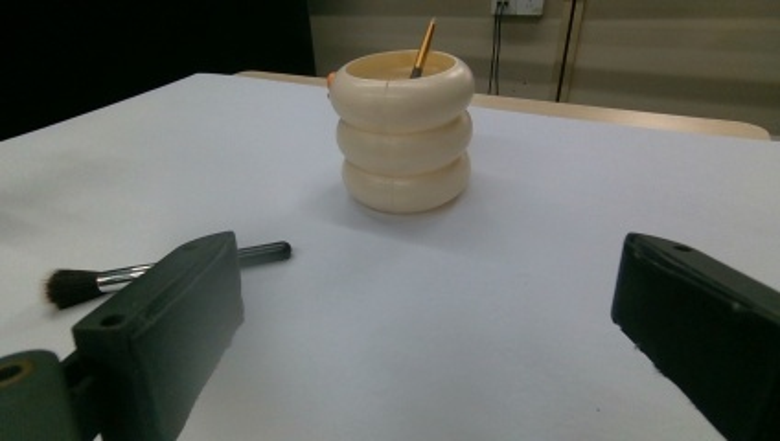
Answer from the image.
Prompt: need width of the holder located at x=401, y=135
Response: Around 0.10 m, I'd say.

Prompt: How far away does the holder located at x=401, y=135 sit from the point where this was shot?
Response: The depth is 0.26 m.

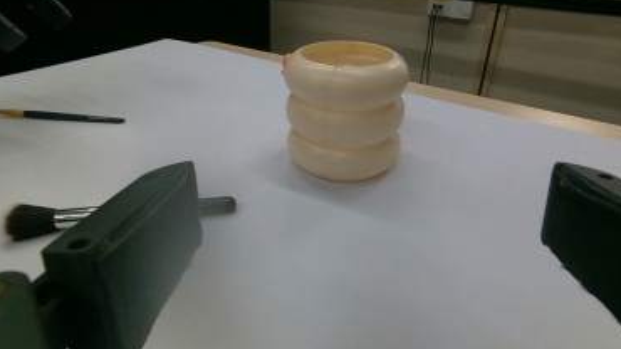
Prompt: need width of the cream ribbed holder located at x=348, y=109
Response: Around 0.10 m, I'd say.

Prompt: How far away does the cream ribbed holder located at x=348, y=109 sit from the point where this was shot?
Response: The depth is 0.27 m.

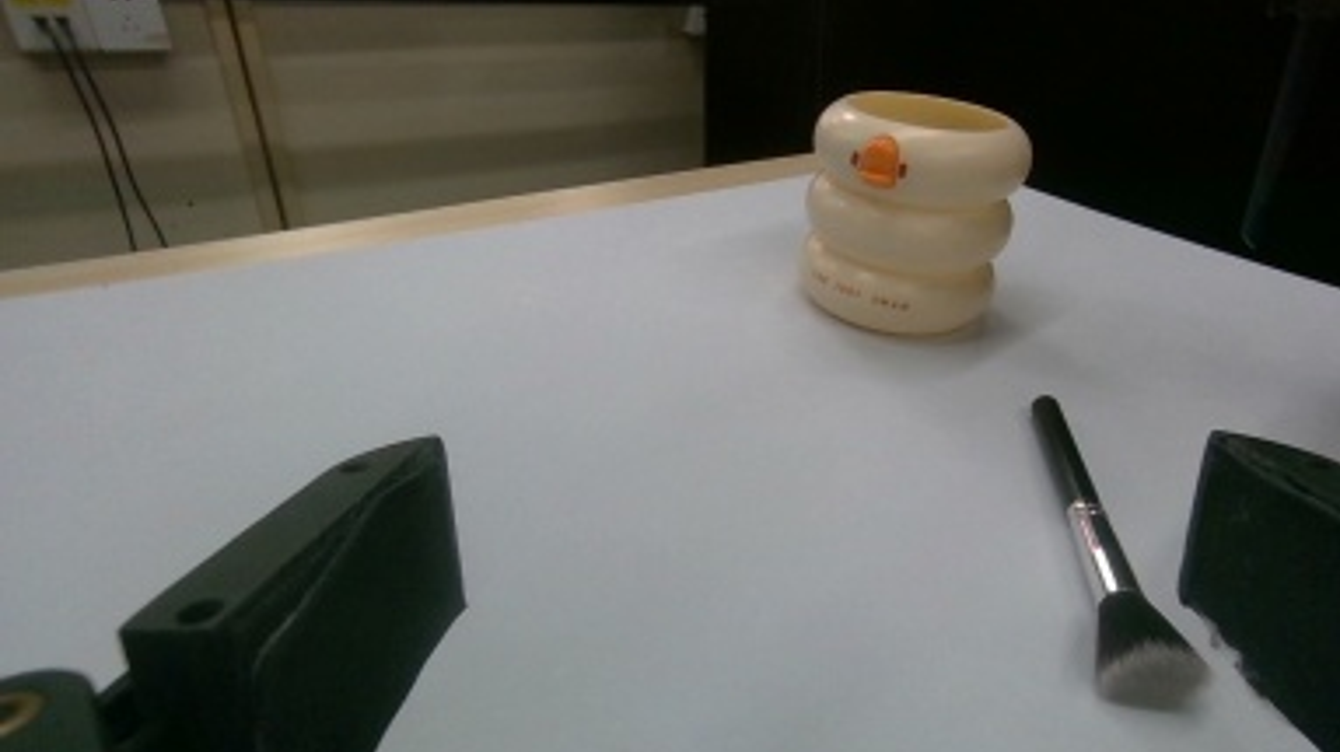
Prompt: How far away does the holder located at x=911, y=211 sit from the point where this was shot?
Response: The depth is 0.34 m.

